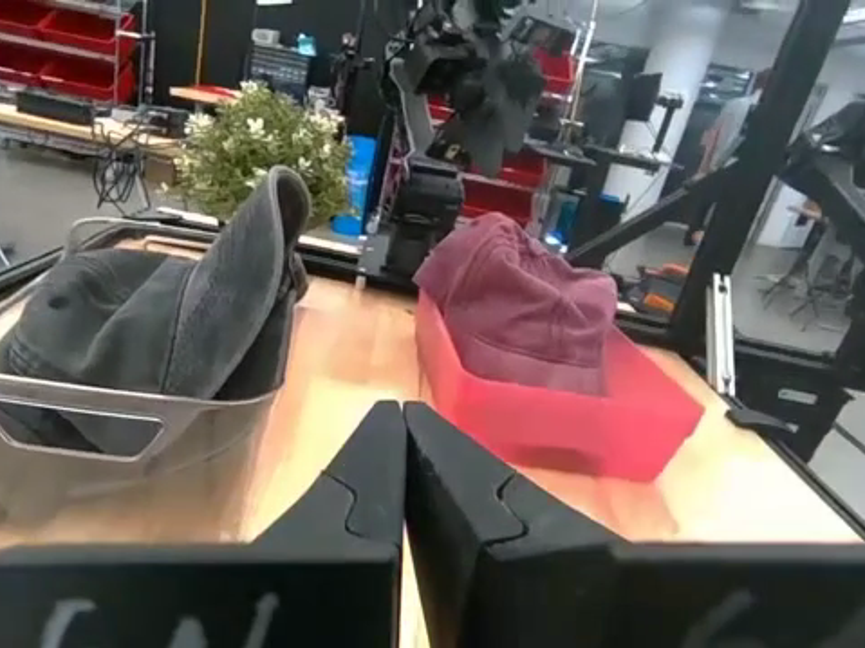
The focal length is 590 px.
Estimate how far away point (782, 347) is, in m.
0.80
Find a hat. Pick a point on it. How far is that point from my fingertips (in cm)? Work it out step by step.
Where the fingertips would meet: at (403, 433), depth ≈ 11.0 cm
Hat: at (528, 307), depth ≈ 48.7 cm
Forward = object depth - fingertip depth = 48.7 - 11.0 = 37.7 cm
Right of the fingertips ≈ 13.9 cm
Down from the fingertips ≈ -3.9 cm
Total distance = √(forward² + right² + down²) = √(37.7² + 13.9² + (-3.9)²) = 40.4 cm
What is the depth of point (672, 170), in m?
4.12
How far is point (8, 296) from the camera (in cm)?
54.0
